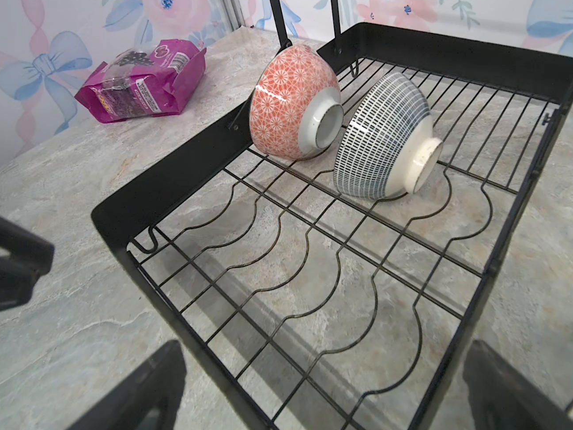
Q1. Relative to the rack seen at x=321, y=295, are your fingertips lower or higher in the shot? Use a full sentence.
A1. The fingertips are lower in the shot.

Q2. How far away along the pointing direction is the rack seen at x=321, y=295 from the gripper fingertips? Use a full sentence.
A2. Projected onto the approach axis, the distance from the fingertips to the rack seen at x=321, y=295 comes to 12.8 centimetres.

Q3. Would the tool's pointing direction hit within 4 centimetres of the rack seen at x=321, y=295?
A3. No.

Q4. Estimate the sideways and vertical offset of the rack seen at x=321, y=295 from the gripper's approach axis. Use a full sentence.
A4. The gripper should go 0.7 centimetres to the left and 10.3 centimetres down.

